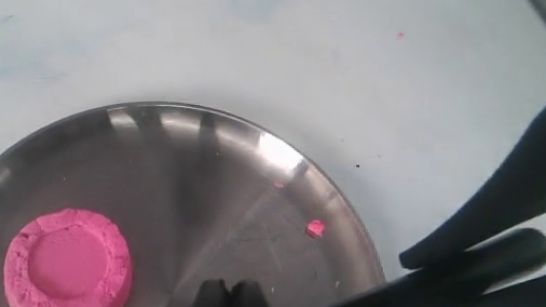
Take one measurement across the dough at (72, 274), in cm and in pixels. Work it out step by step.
Real span ≈ 6.5 cm
Endpoints: (3, 274), (132, 274)
Span in the image = 132 - 3 = 129 px
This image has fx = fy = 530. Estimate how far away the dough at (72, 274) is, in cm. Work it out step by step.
Depth = focal length × real span / span in the image = 530 × 6.5 / 129 = 26.7 cm
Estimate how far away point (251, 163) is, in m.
0.37
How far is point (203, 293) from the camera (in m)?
0.11
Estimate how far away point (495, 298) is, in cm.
15.0
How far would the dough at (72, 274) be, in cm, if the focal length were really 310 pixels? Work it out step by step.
Depth = focal length × real span / span in the image = 310 × 6.5 / 129 = 15.6 cm
